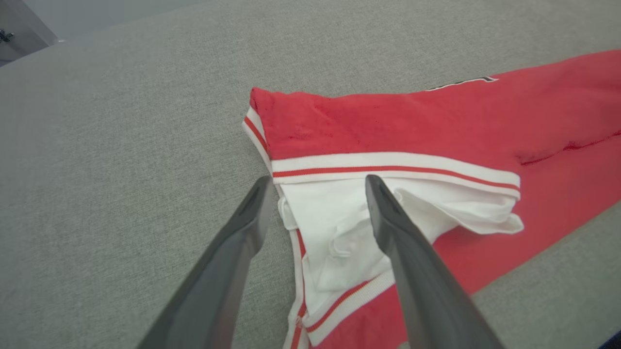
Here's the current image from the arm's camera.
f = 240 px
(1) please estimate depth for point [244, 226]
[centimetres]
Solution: 8.1
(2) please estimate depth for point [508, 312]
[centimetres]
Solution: 13.3
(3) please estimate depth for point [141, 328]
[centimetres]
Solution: 12.7
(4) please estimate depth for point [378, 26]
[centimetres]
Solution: 23.9
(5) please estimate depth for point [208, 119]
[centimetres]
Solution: 18.6
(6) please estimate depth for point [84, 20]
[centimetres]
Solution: 41.8
